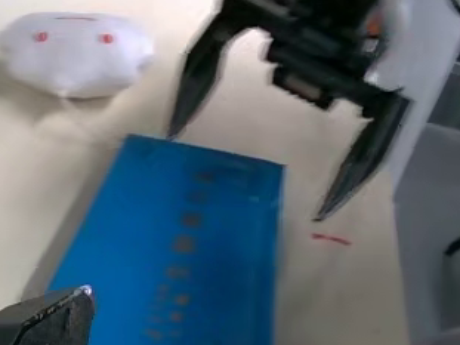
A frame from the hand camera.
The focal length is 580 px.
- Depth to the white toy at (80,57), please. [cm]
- 34.6 cm
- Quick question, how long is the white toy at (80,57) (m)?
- 0.090 m
